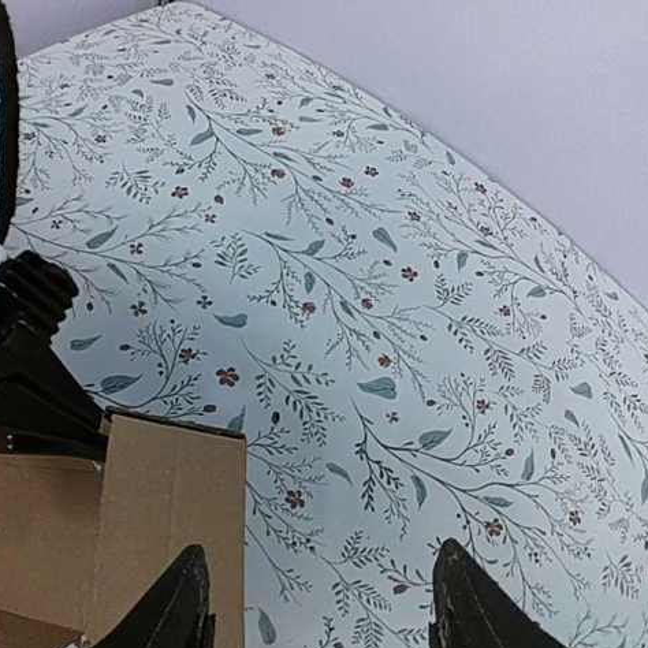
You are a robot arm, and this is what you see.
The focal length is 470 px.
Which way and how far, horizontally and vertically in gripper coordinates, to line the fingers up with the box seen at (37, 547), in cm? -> left 16.5; down 12.5
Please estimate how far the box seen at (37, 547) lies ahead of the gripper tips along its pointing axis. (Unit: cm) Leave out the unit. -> 8.4
